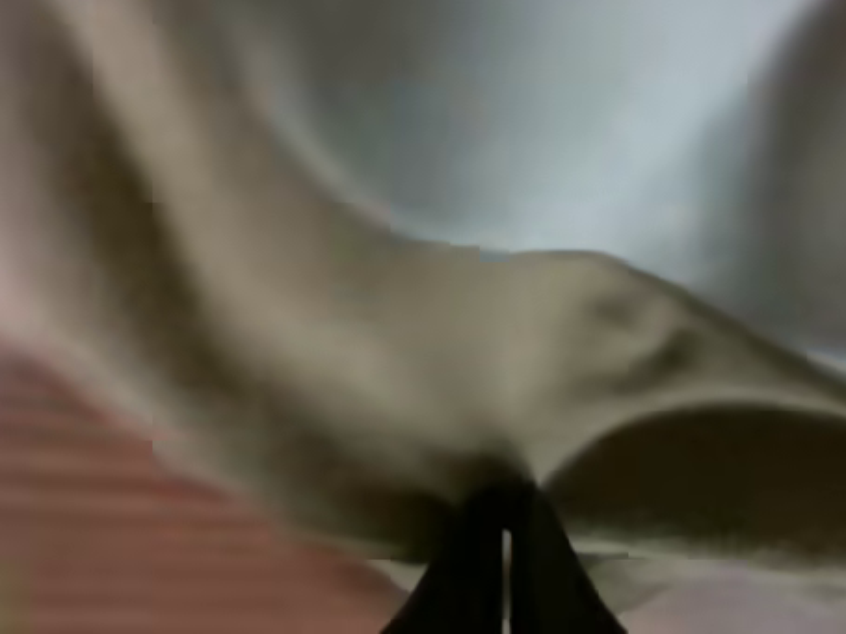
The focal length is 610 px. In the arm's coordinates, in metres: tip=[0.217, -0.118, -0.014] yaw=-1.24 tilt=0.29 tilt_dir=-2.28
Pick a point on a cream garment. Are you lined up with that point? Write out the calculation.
Cream garment: pixel (350, 365)
Spot straight below the gripper: (502, 495)
Error right in the picture ≈ -0.019 m
Error up in the picture ≈ 0.033 m
Picture right, in the arm's axes = (cos(yaw), sin(yaw)) = (cos(-1.24), sin(-1.24)) = (0.325, -0.946)
Picture up, in the arm's axes = (-sin(yaw), cos(yaw)) = (0.946, 0.325)
Move = error right * picture right + error up * picture up = -0.019 * (0.325, -0.946) + 0.033 * (0.946, 0.325) = (0.025, 0.029) m
Target = tip + move = (0.217, -0.118) + (0.025, 0.029) = (0.242, -0.089) m
Length of the move = sqrt(0.025^2 + 0.029^2) = 0.038 m
Lined up (within 0.02 m)? 0.038 >= 0.02, so no
